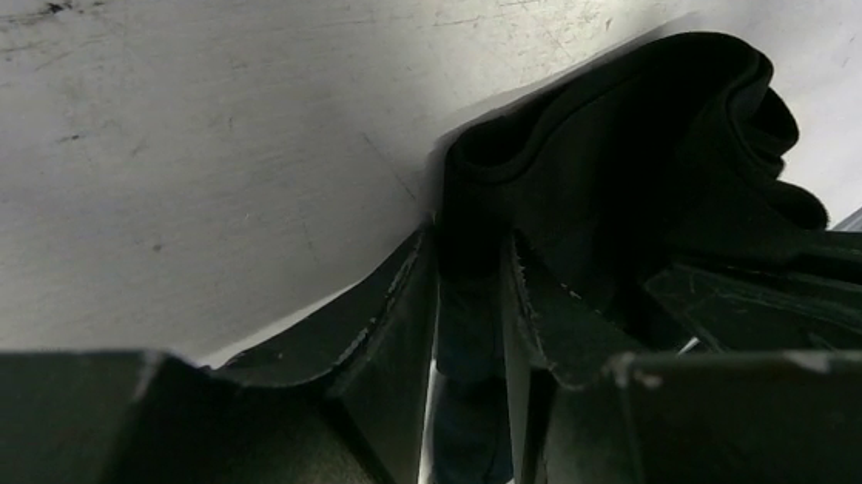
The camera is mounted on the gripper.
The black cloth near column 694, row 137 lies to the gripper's right.
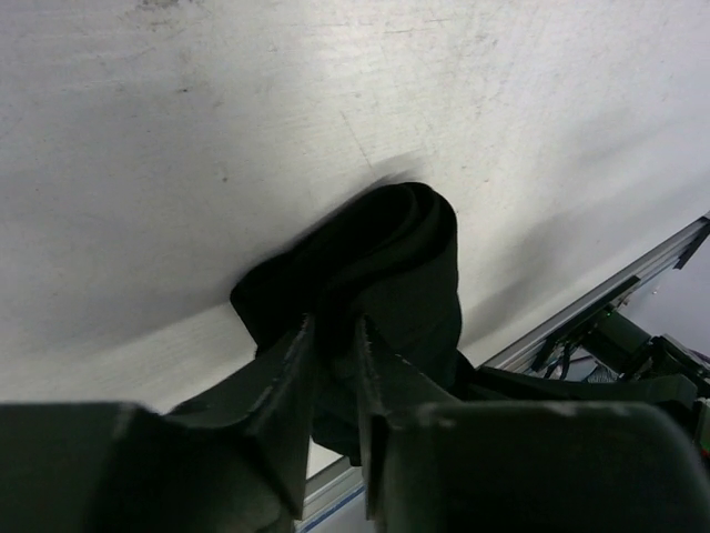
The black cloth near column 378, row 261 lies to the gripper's right.
